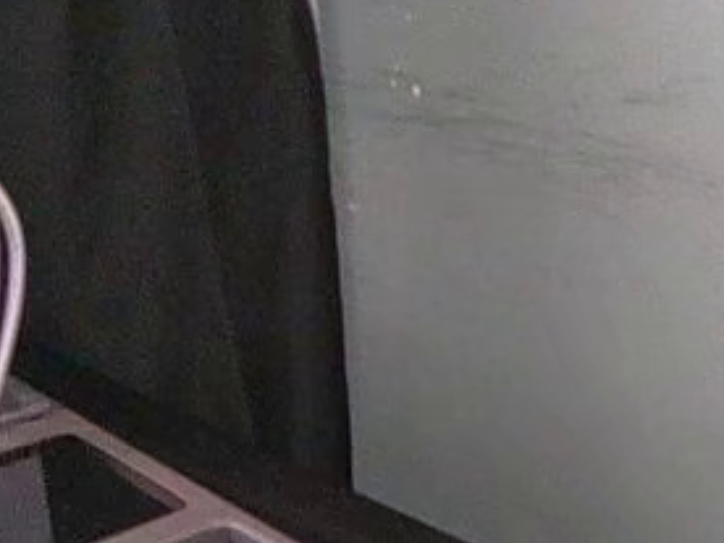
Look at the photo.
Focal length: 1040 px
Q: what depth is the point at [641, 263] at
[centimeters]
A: It's about 75.6 centimeters away.
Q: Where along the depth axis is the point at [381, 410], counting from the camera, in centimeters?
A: It's 101.7 centimeters away.
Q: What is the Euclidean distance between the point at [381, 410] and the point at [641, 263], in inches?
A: roughly 13.9 inches
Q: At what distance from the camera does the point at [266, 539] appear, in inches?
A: That's 9.2 inches.
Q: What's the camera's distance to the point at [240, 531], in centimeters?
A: The camera is 23.9 centimeters from the point at [240, 531].
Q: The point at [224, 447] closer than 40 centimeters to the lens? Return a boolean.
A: false
